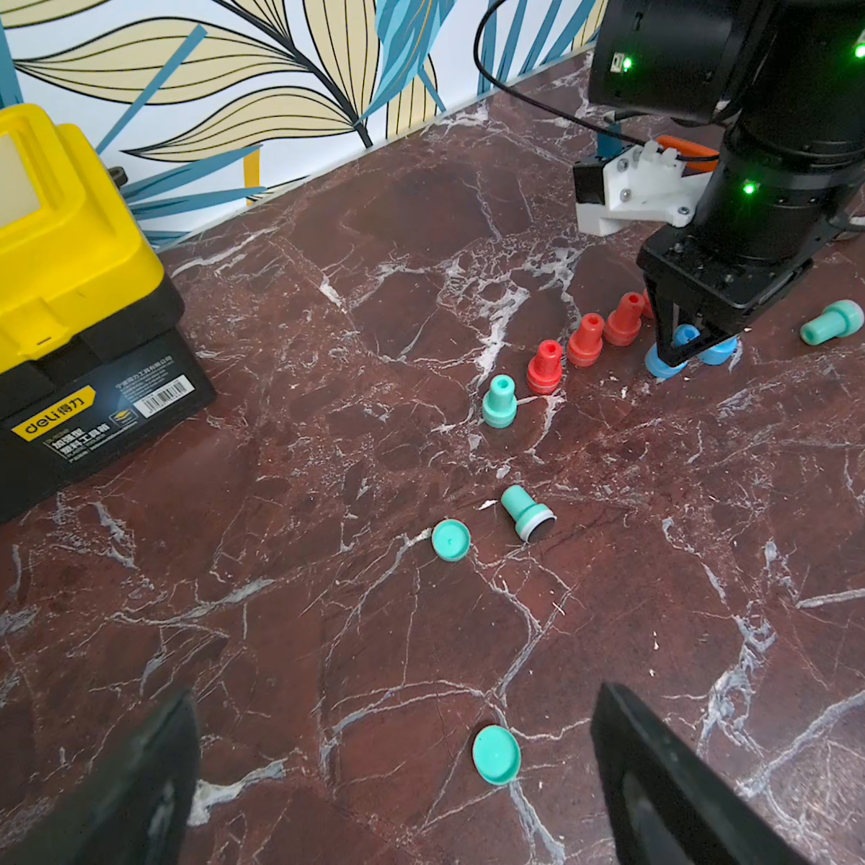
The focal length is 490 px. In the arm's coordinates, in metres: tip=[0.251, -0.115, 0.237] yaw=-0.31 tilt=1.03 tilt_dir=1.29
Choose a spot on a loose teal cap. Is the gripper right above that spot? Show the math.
Loose teal cap: at (495, 756)
Spot straight below the gripper: (420, 740)
Error right in the picture ≈ 0.043 m
Error up in the picture ≈ -0.008 m
Picture right, in the arm's axes = (cos(yaw), sin(yaw)) = (cos(-0.31), sin(-0.31)) = (0.952, -0.305)
Picture up, in the arm's axes = (-sin(yaw), cos(yaw)) = (0.305, 0.952)
Move = error right × picture right + error up × picture up = 0.043 × (0.952, -0.305) + (-0.008) × (0.305, 0.952) = (0.038, -0.021) m
Goal = tip + move = (0.251, -0.115) + (0.038, -0.021) = (0.289, -0.136) m
Length of the move = √(0.038² + (-0.021)²) = 0.043 m
Lined up (within 0.02 m)? 0.043 ≥ 0.02, so no
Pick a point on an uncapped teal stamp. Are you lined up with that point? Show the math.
Uncapped teal stamp: at (526, 511)
Spot straight below the gripper: (420, 740)
Error right in the picture ≈ 0.076 m
Error up in the picture ≈ 0.123 m
Picture right, in the arm's axes = (cos(yaw), sin(yaw)) = (cos(-0.31), sin(-0.31)) = (0.952, -0.305)
Picture up, in the arm's axes = (-sin(yaw), cos(yaw)) = (0.305, 0.952)
Move = error right × picture right + error up × picture up = 0.076 × (0.952, -0.305) + 0.123 × (0.305, 0.952) = (0.110, 0.094) m
Goal = tip + move = (0.251, -0.115) + (0.110, 0.094) = (0.361, -0.021) m
Length of the move = √(0.110² + 0.094²) = 0.145 m
Lined up (within 0.02 m)? 0.145 ≥ 0.02, so no
